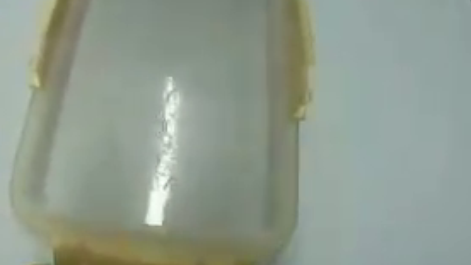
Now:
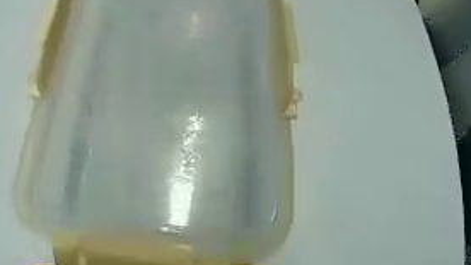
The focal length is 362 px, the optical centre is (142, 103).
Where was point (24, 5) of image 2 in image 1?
out of view
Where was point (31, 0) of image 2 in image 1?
out of view
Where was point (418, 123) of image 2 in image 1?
out of view
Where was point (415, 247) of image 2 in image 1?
out of view
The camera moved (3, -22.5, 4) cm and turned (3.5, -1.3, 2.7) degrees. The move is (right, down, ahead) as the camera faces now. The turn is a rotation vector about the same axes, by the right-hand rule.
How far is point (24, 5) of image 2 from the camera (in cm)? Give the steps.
Match in image 1: out of view, so can't triangulate
Depth ≈ 28.1 cm
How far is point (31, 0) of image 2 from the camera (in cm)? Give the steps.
Match in image 1: out of view, so can't triangulate
Depth ≈ 28.2 cm
